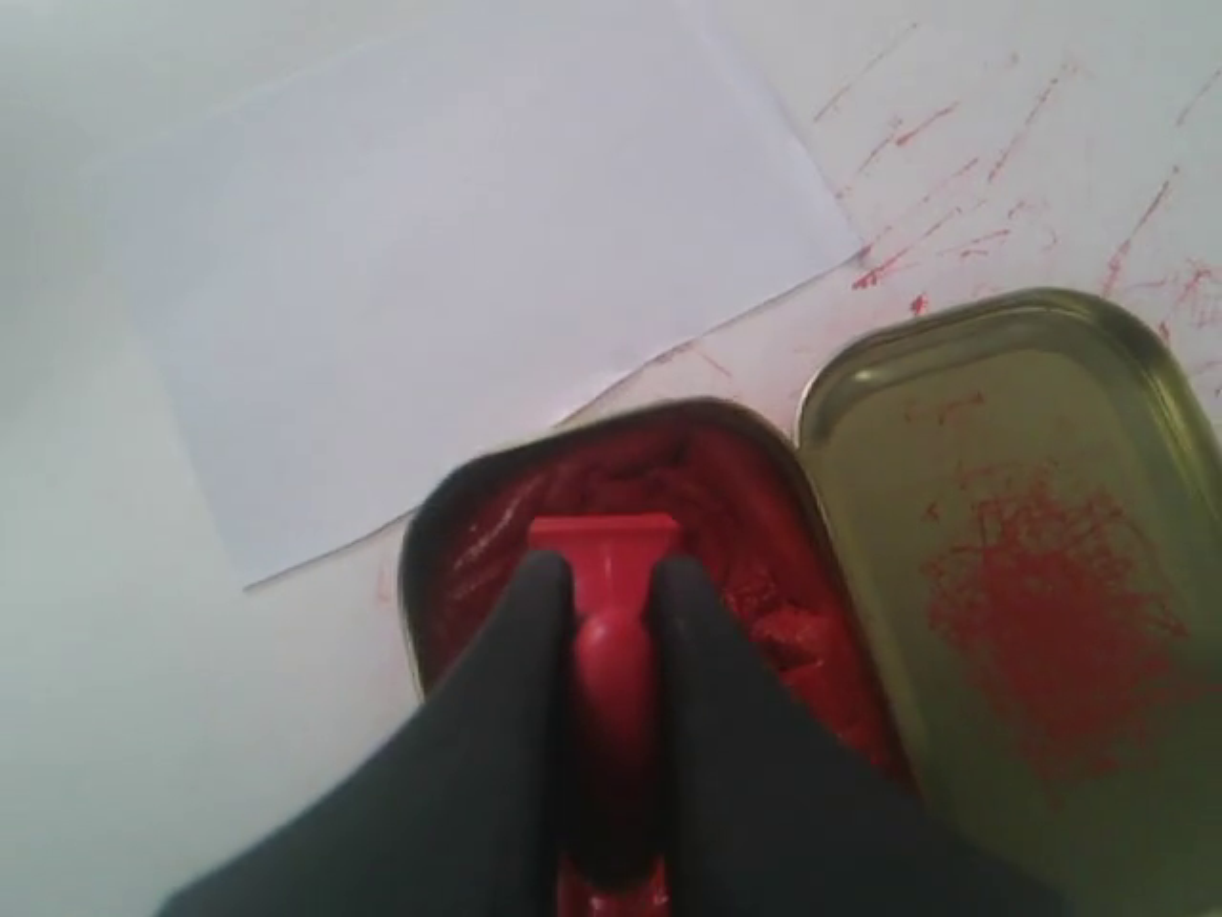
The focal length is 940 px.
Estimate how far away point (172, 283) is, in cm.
21.2
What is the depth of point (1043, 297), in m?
0.204
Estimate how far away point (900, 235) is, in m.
0.217
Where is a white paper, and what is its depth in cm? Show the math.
Position in the image: (405, 256)
Edge pixels: (166, 385), (760, 88)
Apparent size = √((760 - 166)² + (385 - 88)²) = 664 px
Real size ≈ 15.2 cm
Distance from the camera = focal length × real size / apparent size = 940 × 15.2 / 664 = 21.5 cm
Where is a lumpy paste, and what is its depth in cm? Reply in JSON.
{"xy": [690, 469], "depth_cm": 18.9}
